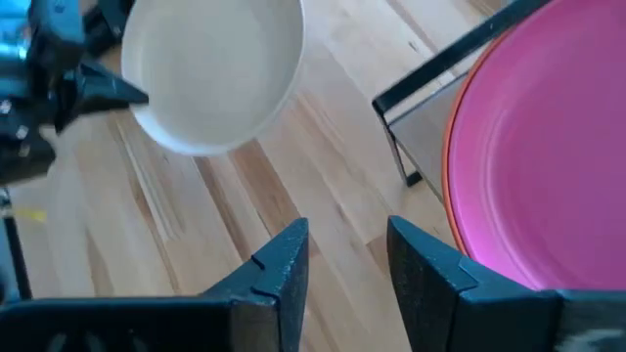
Query: Guess how far the spot at pixel column 182, row 203 is from the lens. Round it.
Result: Approx. 41 centimeters
Query: If I'm looking through this camera, how far away is the spot at pixel column 335, row 315? Round it.
Result: Approx. 33 centimeters
Query: The spot at pixel column 530, row 84 and the spot at pixel column 369, row 59: which is further from the camera?
Result: The spot at pixel column 369, row 59
Query: Now determine: the spot at pixel column 365, row 162 or the spot at pixel column 245, row 53, which is farther from the camera?
Result: The spot at pixel column 365, row 162
Query: Range to the spot at pixel column 275, row 233? Round it.
Result: Approx. 36 centimeters
